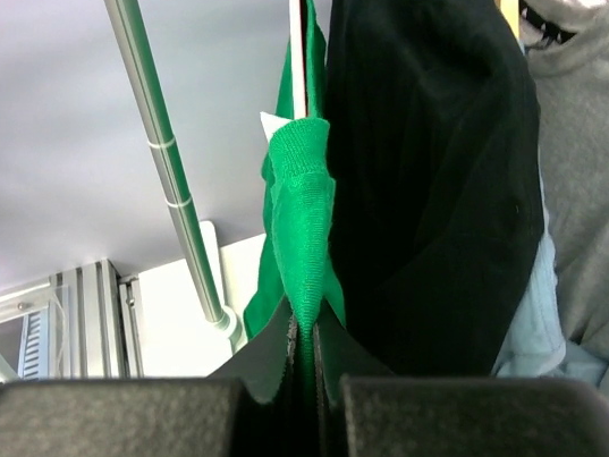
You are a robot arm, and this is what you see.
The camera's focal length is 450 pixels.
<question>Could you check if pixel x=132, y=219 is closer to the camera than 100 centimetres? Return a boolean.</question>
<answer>True</answer>
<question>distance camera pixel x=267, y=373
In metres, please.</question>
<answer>0.08</answer>
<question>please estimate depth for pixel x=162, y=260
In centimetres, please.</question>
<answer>74</answer>
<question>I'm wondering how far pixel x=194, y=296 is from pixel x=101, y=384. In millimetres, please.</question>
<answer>631</answer>
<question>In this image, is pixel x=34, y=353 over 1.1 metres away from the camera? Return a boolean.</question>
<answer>False</answer>
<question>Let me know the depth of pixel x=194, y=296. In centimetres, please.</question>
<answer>64</answer>
